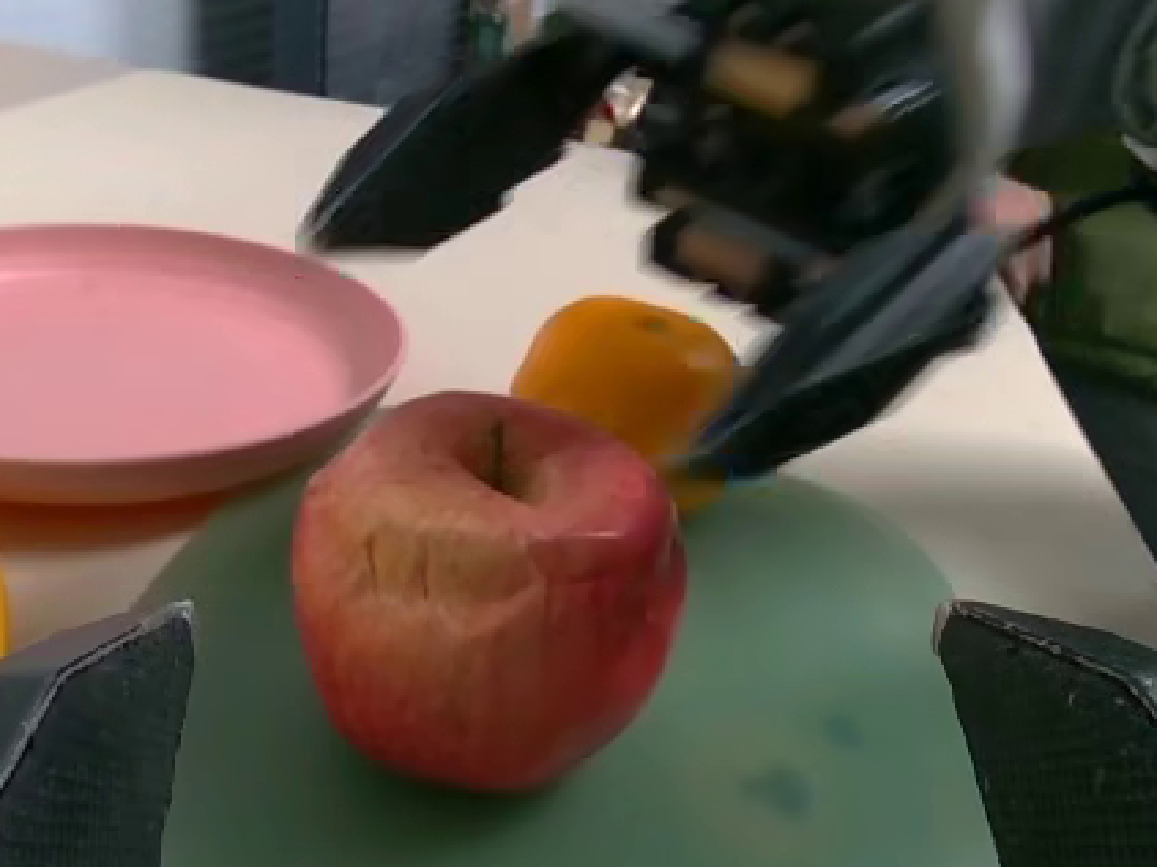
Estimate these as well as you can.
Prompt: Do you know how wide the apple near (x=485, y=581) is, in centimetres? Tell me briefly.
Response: A grasp on the apple near (x=485, y=581) requires a jaw opening of about 7.3 cm.

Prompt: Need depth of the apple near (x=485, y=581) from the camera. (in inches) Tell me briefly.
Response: Relative to the camera, the apple near (x=485, y=581) sits at a depth of 7.2 in.

